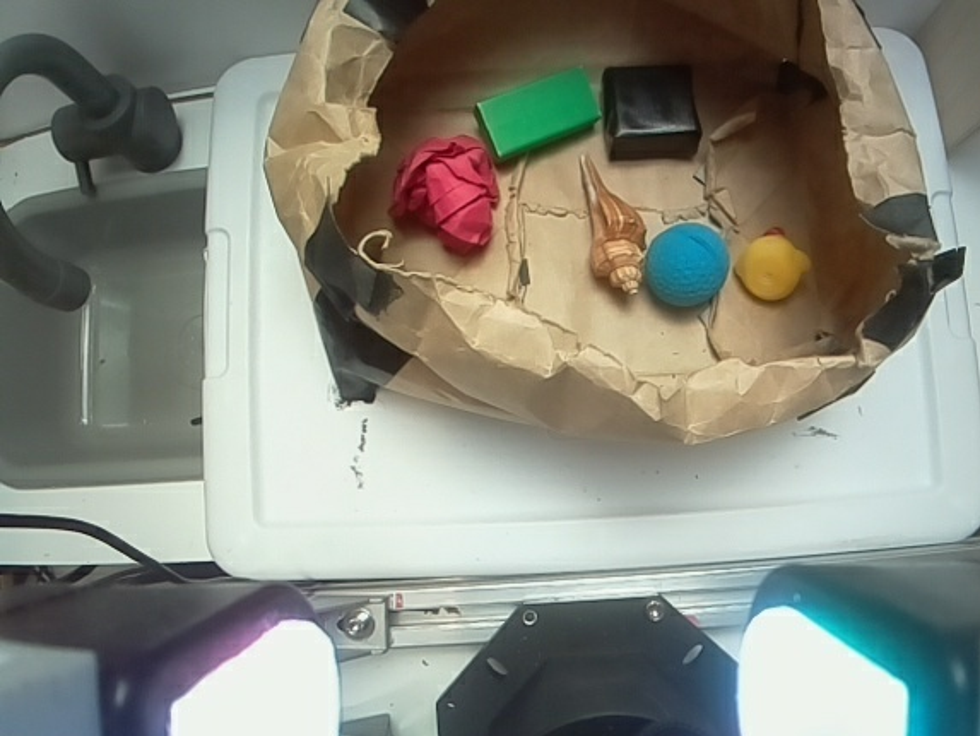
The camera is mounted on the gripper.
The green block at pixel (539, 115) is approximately 34mm in width.
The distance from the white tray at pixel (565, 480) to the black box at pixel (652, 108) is 195mm.
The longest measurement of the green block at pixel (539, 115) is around 63mm.
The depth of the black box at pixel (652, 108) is 283mm.
